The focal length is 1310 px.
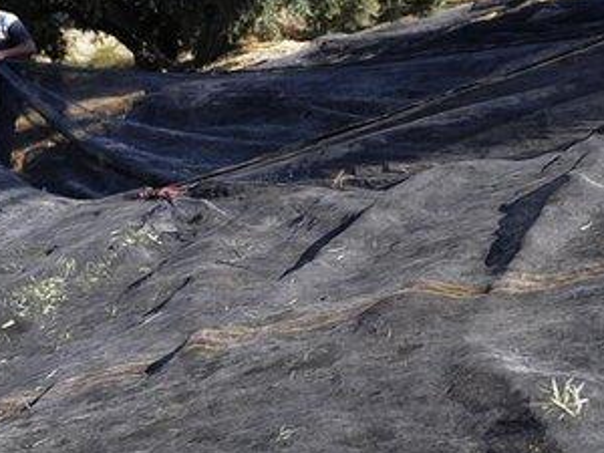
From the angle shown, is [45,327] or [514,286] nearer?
[514,286]

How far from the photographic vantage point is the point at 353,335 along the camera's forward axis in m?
4.91

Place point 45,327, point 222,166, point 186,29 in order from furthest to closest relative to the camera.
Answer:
point 186,29
point 222,166
point 45,327

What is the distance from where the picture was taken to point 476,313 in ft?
15.6

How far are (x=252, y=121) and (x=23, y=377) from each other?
128 inches

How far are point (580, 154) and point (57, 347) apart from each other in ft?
8.27

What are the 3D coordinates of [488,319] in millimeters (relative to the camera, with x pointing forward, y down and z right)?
(4661, 332, 665)

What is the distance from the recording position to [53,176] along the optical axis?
895 centimetres

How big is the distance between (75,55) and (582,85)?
18538mm

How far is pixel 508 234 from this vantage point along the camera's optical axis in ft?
17.8

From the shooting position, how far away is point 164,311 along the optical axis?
5923 mm

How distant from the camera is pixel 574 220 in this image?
17.3 ft

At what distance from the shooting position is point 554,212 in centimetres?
533

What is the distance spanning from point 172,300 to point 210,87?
320 cm

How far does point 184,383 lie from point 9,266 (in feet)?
7.10

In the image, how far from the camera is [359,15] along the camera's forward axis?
18611mm

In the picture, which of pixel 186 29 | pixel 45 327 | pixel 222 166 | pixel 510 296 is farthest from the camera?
pixel 186 29

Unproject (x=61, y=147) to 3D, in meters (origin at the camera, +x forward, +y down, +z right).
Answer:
(9.12, -0.53, -1.57)

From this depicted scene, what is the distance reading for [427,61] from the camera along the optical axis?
860cm

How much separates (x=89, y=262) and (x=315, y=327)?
6.30ft

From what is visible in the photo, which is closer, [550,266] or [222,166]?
[550,266]

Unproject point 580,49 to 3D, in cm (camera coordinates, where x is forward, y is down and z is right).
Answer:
(750, -103, 162)

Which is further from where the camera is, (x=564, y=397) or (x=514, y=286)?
(x=514, y=286)
